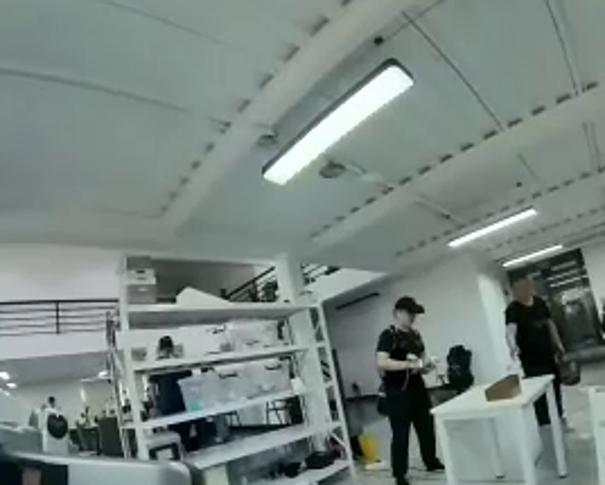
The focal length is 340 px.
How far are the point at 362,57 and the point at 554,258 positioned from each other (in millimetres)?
4680

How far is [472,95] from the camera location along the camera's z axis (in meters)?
2.47

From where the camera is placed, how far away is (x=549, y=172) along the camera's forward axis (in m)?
3.63

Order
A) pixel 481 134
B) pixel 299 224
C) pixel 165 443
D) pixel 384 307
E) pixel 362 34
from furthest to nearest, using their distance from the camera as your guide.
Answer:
pixel 384 307 → pixel 299 224 → pixel 481 134 → pixel 165 443 → pixel 362 34

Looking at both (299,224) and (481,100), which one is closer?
(481,100)

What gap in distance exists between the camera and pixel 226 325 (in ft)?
9.95

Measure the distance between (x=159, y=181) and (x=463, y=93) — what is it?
8.205 ft

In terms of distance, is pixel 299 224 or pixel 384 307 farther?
pixel 384 307

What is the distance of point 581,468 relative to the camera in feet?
5.18

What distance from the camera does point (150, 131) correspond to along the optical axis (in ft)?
7.59

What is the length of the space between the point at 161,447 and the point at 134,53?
255.4 cm

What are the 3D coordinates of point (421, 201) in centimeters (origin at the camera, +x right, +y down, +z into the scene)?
(140.7, -52.4, 400.4)

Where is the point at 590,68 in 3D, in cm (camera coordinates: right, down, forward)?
(216.7, -151.4, 211.1)

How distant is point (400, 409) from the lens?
258.2 cm

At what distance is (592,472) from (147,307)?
3461 mm

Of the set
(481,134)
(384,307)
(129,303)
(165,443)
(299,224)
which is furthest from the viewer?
(384,307)

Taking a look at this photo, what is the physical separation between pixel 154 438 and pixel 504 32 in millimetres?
3683

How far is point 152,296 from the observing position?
2.68 meters

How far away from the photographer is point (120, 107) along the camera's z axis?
6.701 feet

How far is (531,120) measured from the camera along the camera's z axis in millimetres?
2676

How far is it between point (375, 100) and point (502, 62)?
111.0 centimetres

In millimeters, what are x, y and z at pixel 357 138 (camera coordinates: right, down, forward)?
(446, -874, 2849)

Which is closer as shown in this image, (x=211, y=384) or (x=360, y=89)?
(x=360, y=89)
